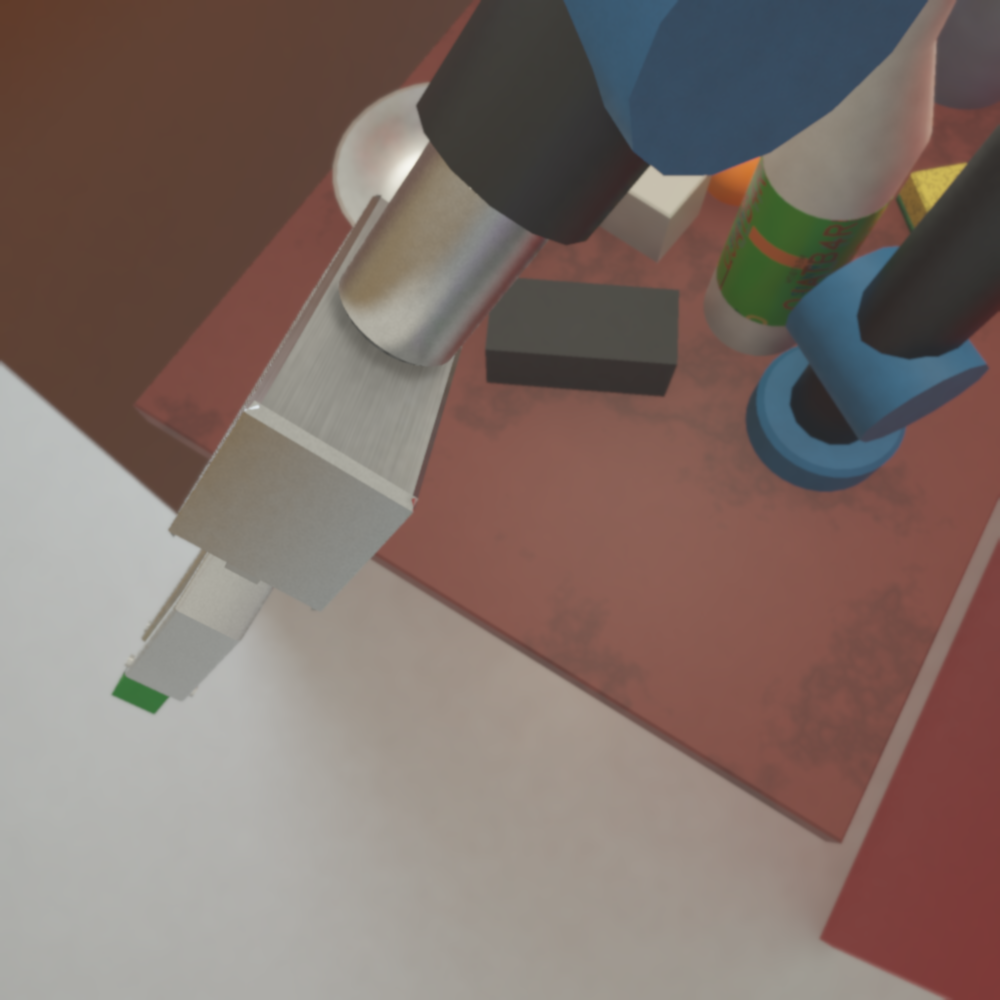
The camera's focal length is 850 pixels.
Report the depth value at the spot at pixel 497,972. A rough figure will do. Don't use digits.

One hundred sixteen centimetres

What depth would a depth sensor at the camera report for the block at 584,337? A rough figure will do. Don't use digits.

Fifty-five centimetres

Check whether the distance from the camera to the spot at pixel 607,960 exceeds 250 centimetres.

No

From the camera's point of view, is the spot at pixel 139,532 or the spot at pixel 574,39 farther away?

The spot at pixel 139,532

